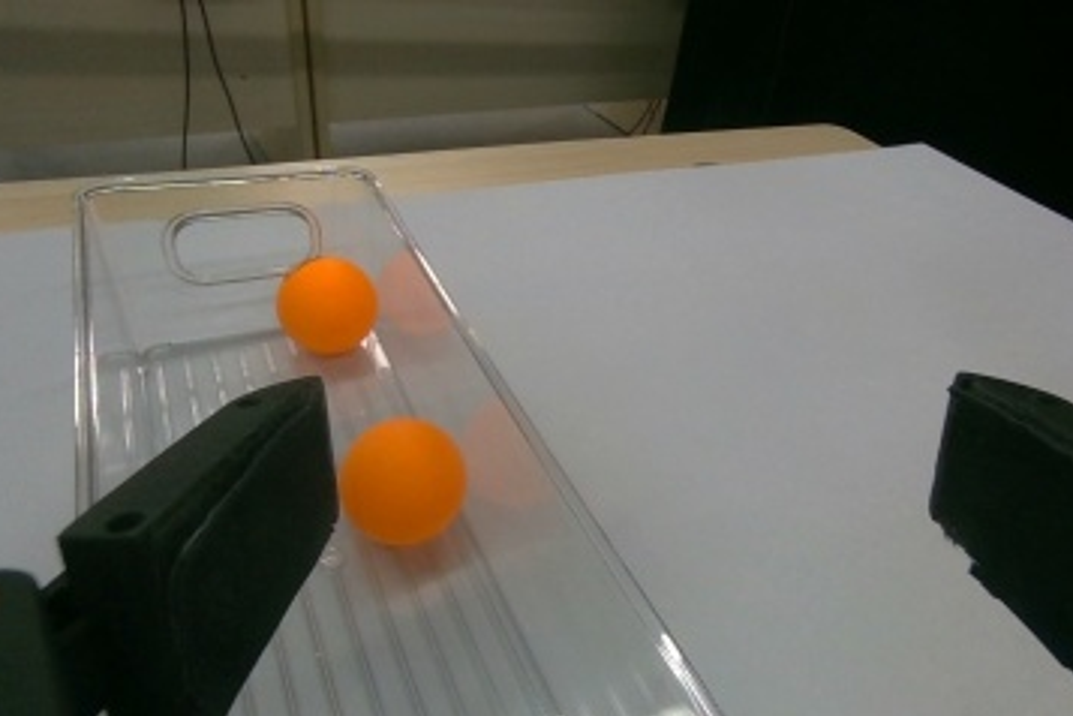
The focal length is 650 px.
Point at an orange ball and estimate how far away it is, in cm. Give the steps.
Pixel: (326, 296)
Edge pixels: (294, 272), (360, 338)
Size in the image = sqrt((360 - 294)^2 + (338 - 272)^2) = 93 px
Actual size ≈ 3.6 cm
Depth = focal length * actual size / size in the image = 650 * 3.6 / 93 = 25.2 cm
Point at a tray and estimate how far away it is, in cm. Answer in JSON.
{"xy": [485, 624], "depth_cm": 20.5}
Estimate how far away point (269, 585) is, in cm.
7.3
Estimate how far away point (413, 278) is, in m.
0.231
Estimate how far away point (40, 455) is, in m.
0.224
